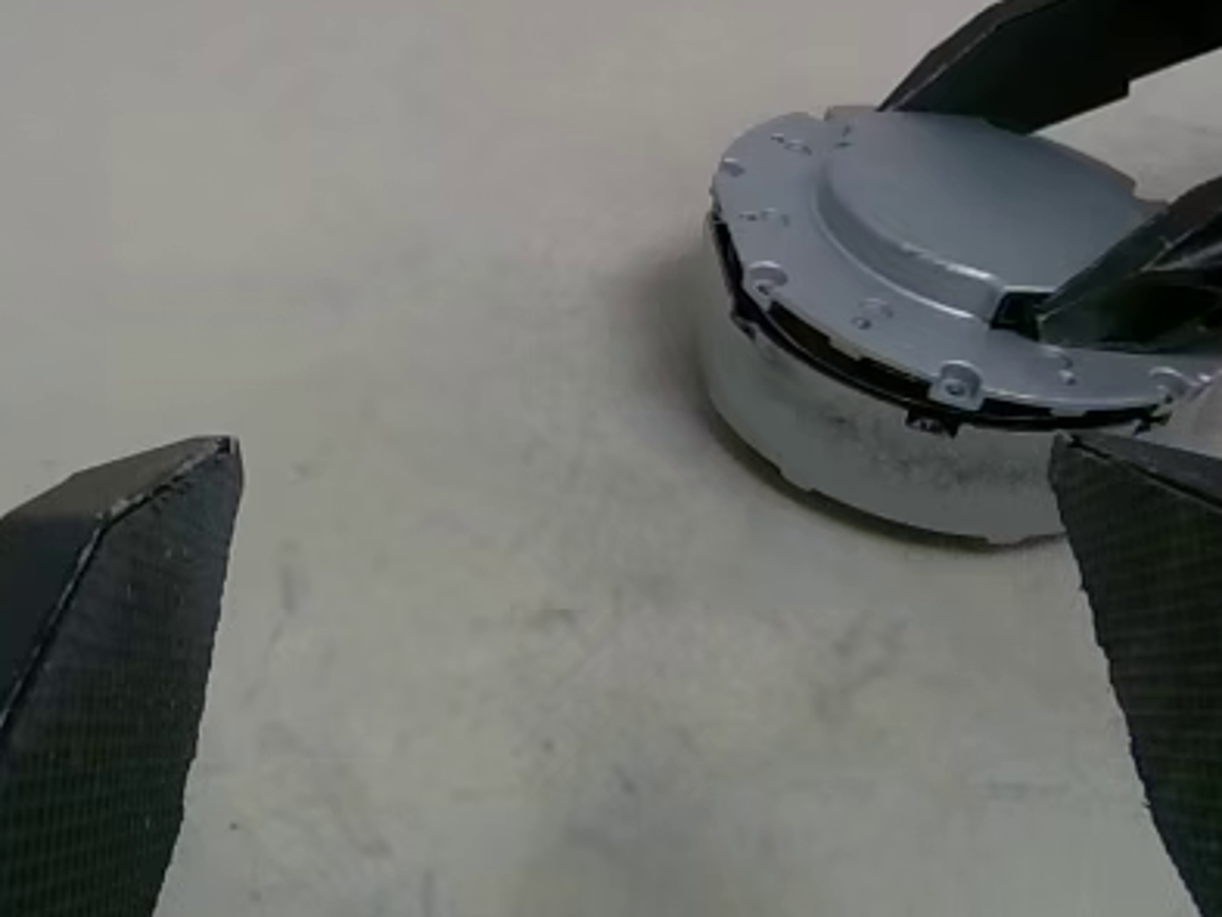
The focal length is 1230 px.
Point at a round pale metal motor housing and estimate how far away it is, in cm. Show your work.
Pixel: (872, 234)
Opposite edges: (714, 260), (1200, 392)
Apparent span = √((1200 - 714)² + (392 - 260)²) = 504 px
Physical span ≈ 7.5 cm
Distance from the camera = focal length · physical span / apparent span = 1230 · 7.5 / 504 = 18.3 cm
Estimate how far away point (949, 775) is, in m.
0.171
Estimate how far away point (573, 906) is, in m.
0.153
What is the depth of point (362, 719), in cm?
17.1
